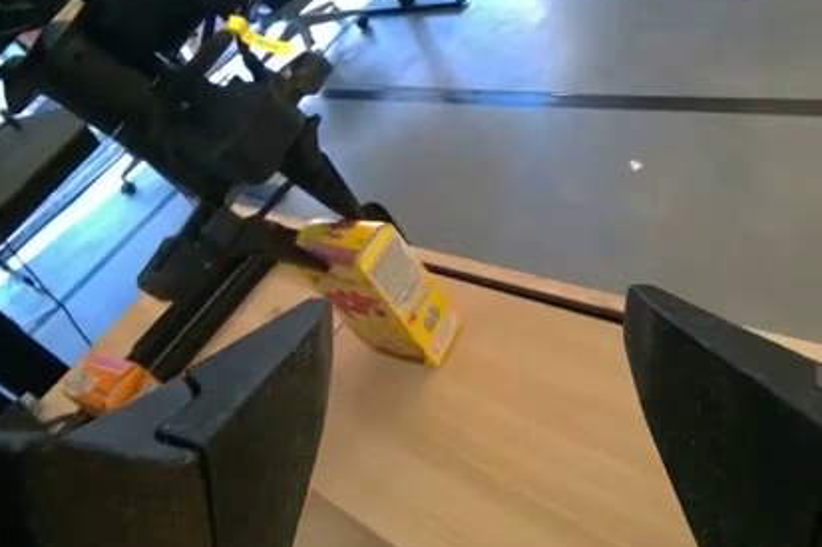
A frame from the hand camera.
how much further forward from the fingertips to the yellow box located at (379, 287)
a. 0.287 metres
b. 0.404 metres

a

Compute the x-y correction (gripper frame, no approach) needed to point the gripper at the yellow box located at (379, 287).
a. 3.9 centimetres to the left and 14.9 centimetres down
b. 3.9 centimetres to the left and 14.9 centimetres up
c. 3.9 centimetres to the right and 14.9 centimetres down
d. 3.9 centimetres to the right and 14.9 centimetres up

a

